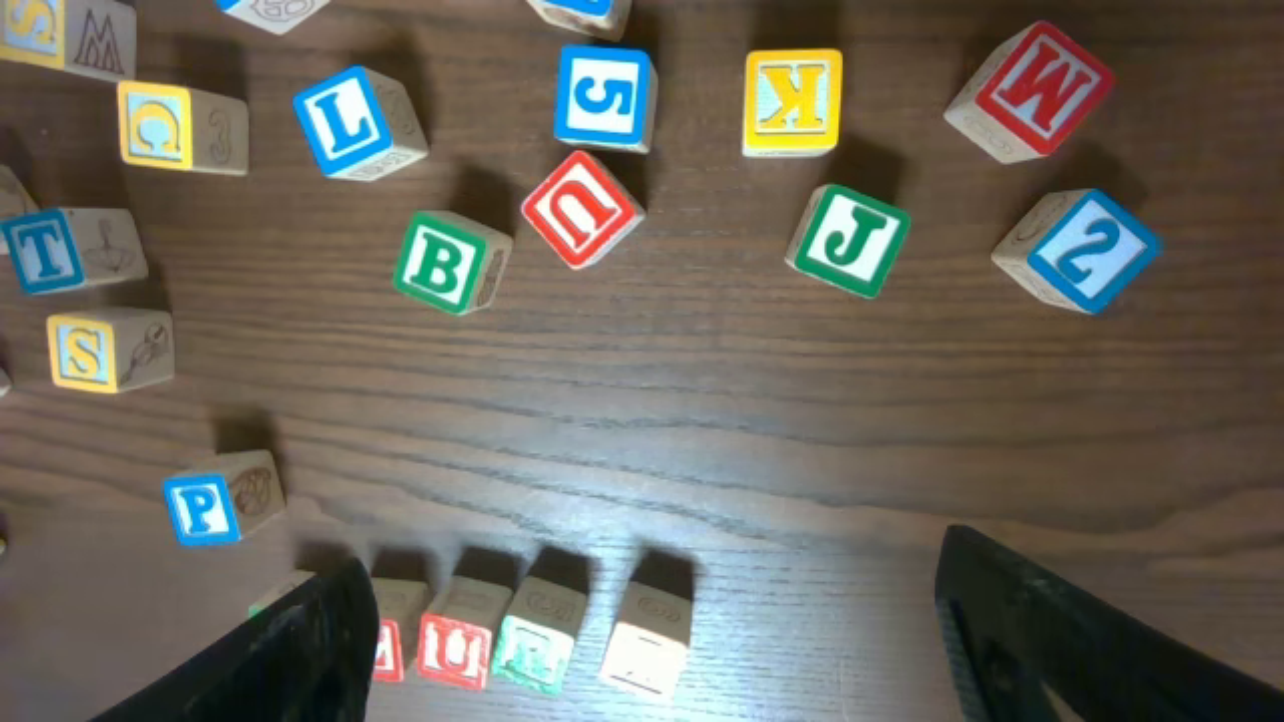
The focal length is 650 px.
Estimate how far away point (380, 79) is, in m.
0.235
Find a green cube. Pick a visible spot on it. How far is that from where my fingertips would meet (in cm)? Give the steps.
Where the fingertips would meet: at (634, 596), depth ≈ 9.5 cm
Green cube: at (853, 229), depth ≈ 21.3 cm
Forward = object depth - fingertip depth = 21.3 - 9.5 = 11.8 cm
Right of the fingertips ≈ 7.1 cm
Down from the fingertips ≈ -7.7 cm
Total distance = √(forward² + right² + down²) = √(11.8² + 7.1² + (-7.7)²) = 15.8 cm
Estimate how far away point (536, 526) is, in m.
0.284
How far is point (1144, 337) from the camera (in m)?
0.234
